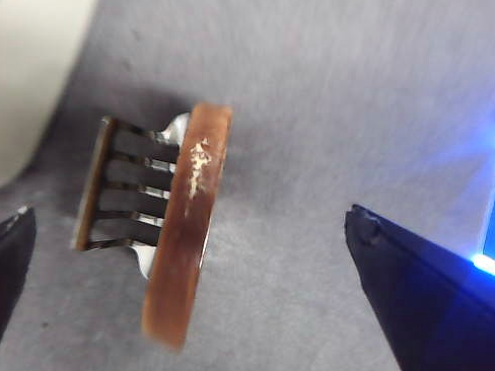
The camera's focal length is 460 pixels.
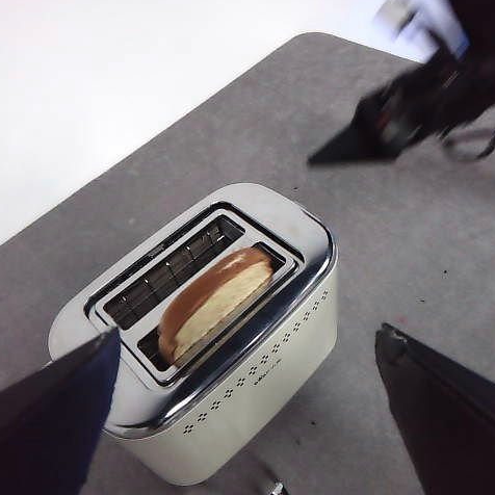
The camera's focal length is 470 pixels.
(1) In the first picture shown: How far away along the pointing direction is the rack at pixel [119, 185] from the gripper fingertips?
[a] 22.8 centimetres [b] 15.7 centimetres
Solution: b
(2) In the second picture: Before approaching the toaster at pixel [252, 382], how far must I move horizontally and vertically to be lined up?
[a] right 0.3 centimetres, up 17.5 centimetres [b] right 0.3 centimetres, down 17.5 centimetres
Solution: b
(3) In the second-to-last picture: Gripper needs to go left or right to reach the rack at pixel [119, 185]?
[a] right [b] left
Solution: b
